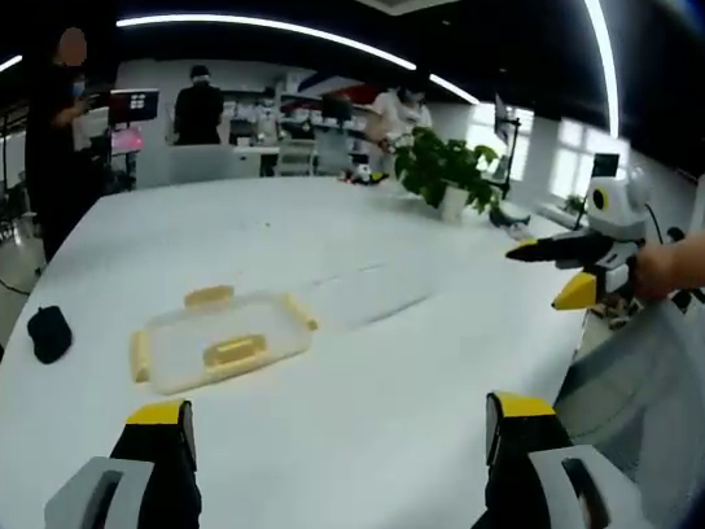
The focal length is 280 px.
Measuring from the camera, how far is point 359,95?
4.730 metres

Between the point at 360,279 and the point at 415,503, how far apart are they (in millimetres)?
321

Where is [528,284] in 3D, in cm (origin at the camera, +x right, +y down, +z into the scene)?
(37.6, 3.9, 50.2)

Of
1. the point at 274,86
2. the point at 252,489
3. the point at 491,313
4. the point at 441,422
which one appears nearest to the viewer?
the point at 252,489

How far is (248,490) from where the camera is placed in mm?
129

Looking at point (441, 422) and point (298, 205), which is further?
point (298, 205)

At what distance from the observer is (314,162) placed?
113.98 inches

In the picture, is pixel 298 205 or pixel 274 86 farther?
pixel 274 86

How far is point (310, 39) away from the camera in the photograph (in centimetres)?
329.2

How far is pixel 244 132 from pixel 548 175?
539.8 centimetres

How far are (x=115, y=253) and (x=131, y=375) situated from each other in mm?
322

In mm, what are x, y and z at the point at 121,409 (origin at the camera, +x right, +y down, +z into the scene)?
(-197, 123, 147)

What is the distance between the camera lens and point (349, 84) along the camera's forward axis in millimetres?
4543

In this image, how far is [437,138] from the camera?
80.3cm

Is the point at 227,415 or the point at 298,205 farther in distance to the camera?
the point at 298,205

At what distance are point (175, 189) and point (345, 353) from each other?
0.916 meters

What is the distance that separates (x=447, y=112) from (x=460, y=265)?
602.0 cm

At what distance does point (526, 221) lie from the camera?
0.864m

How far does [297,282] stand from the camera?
0.384 m

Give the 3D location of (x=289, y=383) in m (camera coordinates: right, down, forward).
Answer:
(-0.056, 0.106, 0.227)

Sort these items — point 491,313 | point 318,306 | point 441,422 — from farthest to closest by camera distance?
point 491,313, point 318,306, point 441,422

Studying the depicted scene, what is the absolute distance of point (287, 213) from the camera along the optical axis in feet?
2.189

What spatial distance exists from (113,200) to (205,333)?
0.851 meters
